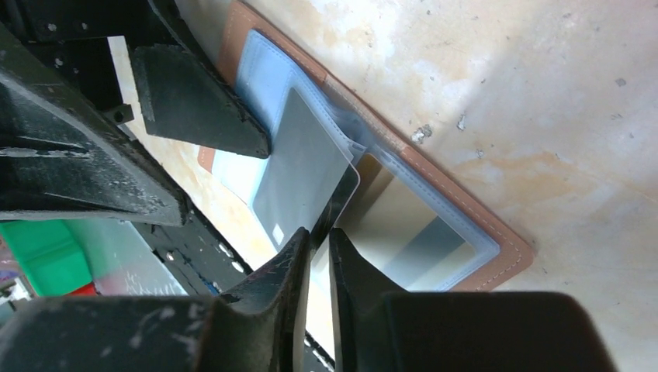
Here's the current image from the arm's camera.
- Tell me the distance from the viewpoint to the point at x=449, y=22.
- 10.1 centimetres
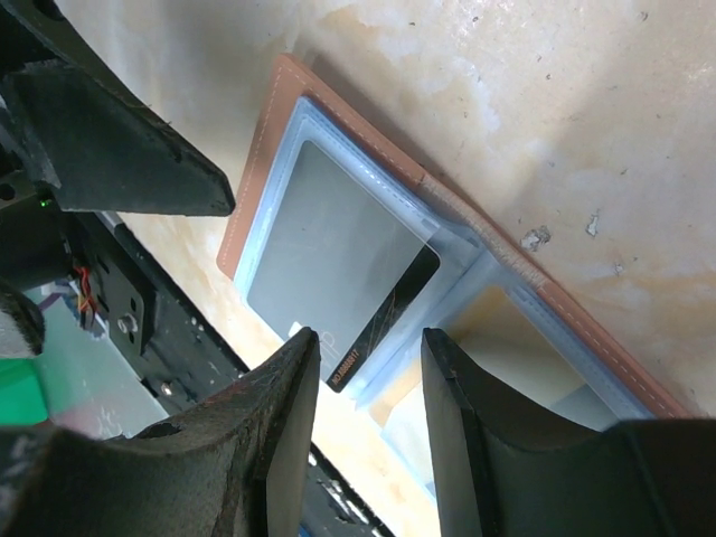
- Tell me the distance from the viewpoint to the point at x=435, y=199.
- 13.5 centimetres
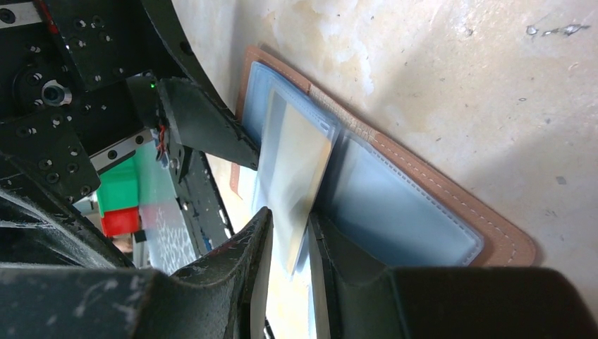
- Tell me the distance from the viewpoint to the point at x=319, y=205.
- 14.9 centimetres
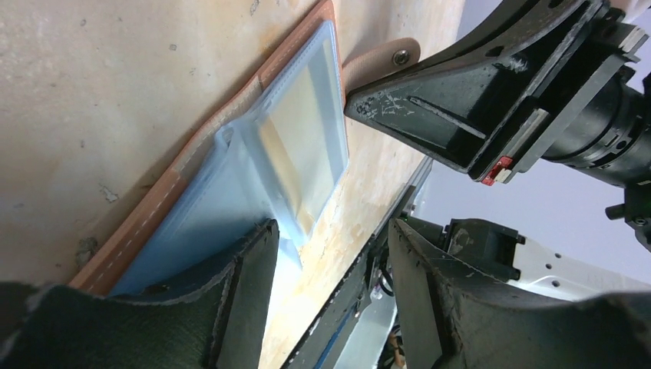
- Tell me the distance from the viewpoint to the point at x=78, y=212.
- 7.5 centimetres
